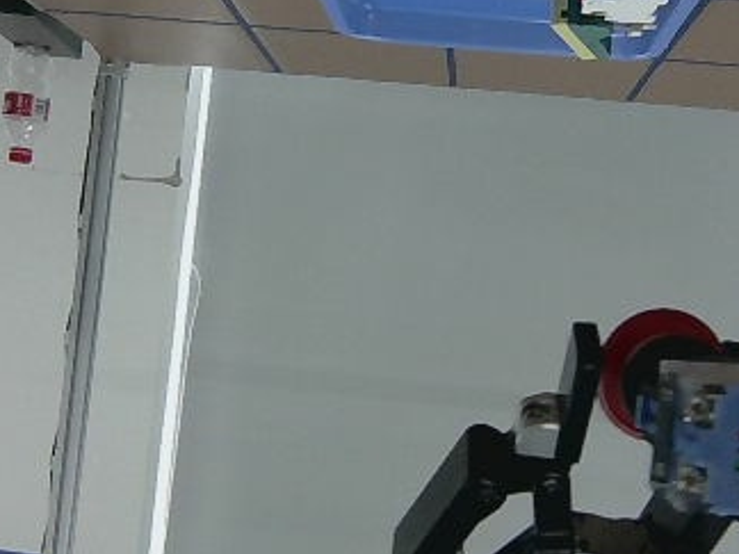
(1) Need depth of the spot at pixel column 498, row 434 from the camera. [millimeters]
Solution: Its depth is about 339 millimeters.
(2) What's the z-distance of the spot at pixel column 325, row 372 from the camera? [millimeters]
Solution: It's roughly 2628 millimeters from the lens.
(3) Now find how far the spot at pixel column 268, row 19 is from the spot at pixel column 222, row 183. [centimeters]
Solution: Close to 149.5 centimeters.
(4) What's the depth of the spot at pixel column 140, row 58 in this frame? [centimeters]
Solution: Estimated at 145.5 centimeters.
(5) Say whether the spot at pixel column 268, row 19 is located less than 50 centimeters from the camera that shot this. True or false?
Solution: False.
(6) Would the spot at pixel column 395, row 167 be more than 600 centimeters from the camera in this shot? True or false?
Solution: False.
